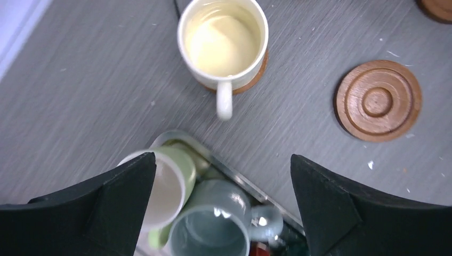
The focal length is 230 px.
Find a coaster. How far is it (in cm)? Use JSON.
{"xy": [379, 97], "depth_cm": 30.8}
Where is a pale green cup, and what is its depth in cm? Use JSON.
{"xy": [175, 180], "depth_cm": 23.8}
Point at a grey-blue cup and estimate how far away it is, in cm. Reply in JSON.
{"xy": [214, 230], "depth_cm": 30.6}
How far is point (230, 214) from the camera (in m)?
0.251
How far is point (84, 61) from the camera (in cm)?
33.7
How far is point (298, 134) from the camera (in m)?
0.325
